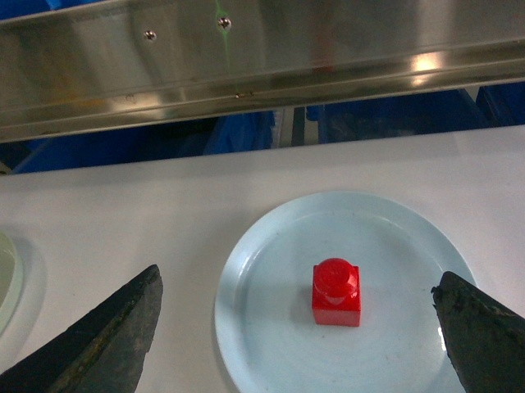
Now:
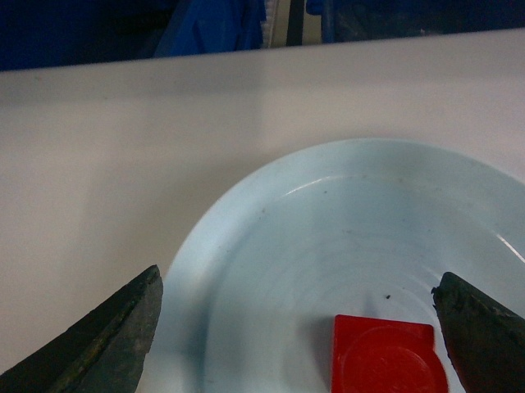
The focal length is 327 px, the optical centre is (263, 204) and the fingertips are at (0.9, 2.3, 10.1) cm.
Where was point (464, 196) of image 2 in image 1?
[389, 221]
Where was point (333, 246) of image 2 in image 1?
[317, 250]
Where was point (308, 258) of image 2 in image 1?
[303, 257]
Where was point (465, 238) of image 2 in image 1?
[389, 243]
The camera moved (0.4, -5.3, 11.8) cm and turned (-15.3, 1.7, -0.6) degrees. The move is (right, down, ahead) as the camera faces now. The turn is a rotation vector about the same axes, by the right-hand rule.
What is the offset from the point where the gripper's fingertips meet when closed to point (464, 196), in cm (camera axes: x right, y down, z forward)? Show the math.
Match in image 1: (389, 221)
Lens distortion: small
Without the rotation = (389, 221) rotated by (15.3, -1.7, 0.6) degrees = (381, 134)
Parallax in x = 381 - 464 = -83 px
Pixels from centre = 381 - 263 = 118 px
Depth = (focal length * move right - pixels from centre * move ahead) / parallax = (327 * 0.4 - 118 * 11.8) / (-83) = (130.8 - 1392.4) / (-83) = -1261.6 / (-83) = 15.2 cm
Right of the camera ≈ 9.5 cm
Down from the camera ≈ -0.4 cm
Offset = (right, down, depth) - fingertips = (9.5, -0.4, 15.2) - (0.9, 2.3, 10.1) = (8.6, -2.7, 5.1) cm
Between the fingers? no
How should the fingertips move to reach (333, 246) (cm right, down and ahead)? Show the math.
Match in image 1: (317, 250)
Lens distortion: small
Without the rotation = (317, 250) rotated by (15.3, -1.7, 0.6) degrees = (307, 163)
Parallax in y = 163 - 246 = -83 px
Pixels from centre = 163 - 204 = -41 px
Depth = (focal length * move down - pixels from centre * move ahead) / parallax = (327 * (-5.3) - (-41) * 11.8) / (-83) = (-1733.1 - (-483.8)) / (-83) = -1249.3 / (-83) = 15.1 cm
Right of the camera = (x - centre x) * depth / focal length = (333 - 263) * 15.1 / 327 = 3.2 cm
Down from the camera = (y - centre y) * depth / focal length = (246 - 204) * 15.1 / 327 = 1.9 cm
Offset = (right, down, depth) - fingertips = (3.2, 1.9, 15.1) - (0.9, 2.3, 10.1) = (2.3, -0.4, 5.0) cm
Between the fingers? no
